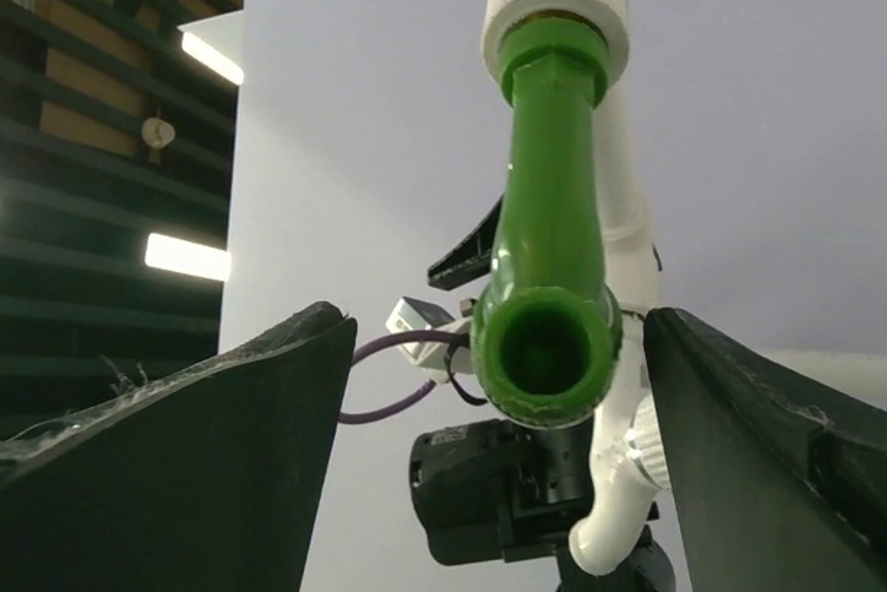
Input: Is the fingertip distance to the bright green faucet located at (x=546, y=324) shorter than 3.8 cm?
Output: nope
